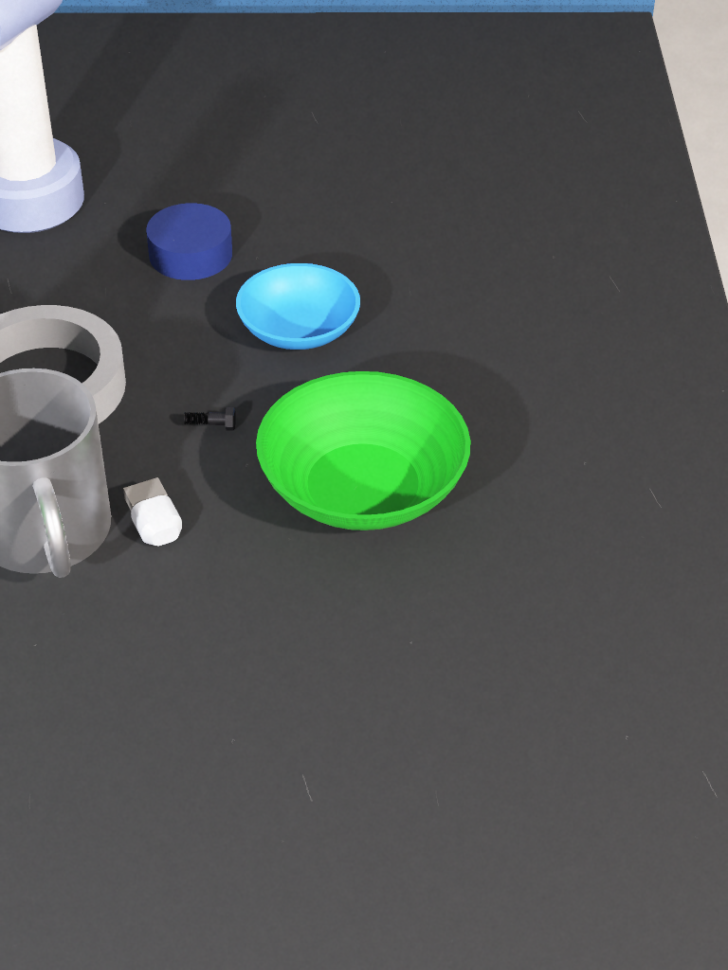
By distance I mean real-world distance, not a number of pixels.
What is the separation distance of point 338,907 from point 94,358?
1.390 ft

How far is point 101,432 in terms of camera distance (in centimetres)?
103.5

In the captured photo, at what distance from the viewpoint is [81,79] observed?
4.325 ft

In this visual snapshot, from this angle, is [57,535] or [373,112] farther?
[373,112]

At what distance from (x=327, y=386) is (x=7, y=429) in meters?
0.19

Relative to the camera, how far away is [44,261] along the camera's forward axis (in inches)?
45.45

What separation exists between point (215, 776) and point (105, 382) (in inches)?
11.21

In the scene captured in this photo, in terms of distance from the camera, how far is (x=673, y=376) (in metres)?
1.07

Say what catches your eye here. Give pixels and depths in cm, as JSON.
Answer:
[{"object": "mug", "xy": [53, 480], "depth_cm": 90.8}, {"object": "bowl", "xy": [298, 305], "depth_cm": 111.6}]

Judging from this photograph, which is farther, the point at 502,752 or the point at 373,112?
the point at 373,112

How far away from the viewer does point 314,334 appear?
1.09m

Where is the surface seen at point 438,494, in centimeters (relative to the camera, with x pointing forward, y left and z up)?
(94.7, -4.1, -0.6)

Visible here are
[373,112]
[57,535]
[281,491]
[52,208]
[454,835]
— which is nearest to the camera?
[454,835]

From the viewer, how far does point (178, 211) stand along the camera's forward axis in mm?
1159

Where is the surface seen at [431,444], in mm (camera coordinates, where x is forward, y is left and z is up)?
(1008, -40, 24)

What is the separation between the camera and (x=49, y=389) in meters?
0.95

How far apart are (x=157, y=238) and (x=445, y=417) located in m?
0.26

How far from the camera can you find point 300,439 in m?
1.01
